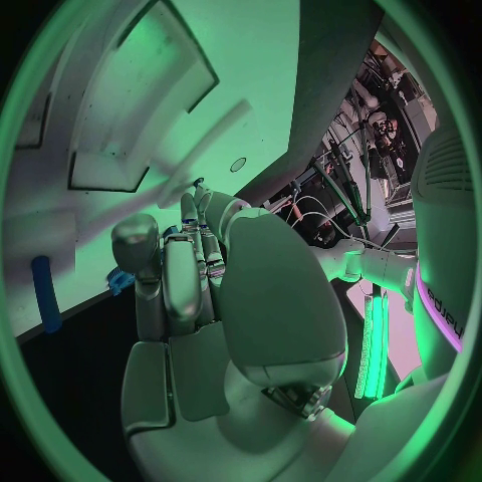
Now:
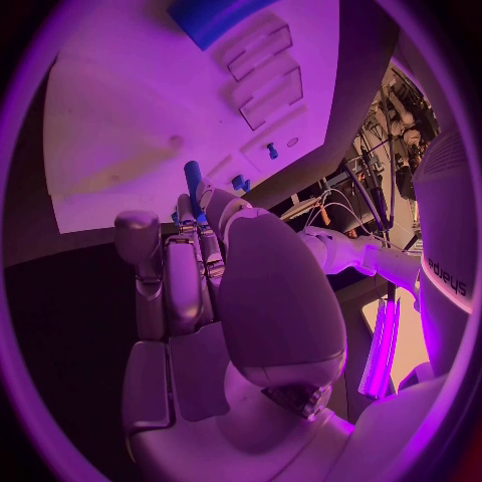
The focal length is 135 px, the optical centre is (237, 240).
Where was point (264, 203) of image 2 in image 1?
hidden
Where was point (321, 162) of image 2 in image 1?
[287, 169]
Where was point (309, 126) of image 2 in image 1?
[262, 134]
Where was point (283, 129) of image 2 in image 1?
[213, 153]
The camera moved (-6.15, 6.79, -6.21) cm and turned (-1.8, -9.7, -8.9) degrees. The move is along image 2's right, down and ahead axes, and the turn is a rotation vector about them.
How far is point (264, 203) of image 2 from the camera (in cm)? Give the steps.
Same point in image 1: hidden, so can't triangulate
Depth ≈ 57.5 cm
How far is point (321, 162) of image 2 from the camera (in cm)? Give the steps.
Same point in image 1: (287, 169)
Lens distortion: too large to triangulate
Depth ≈ 37.3 cm
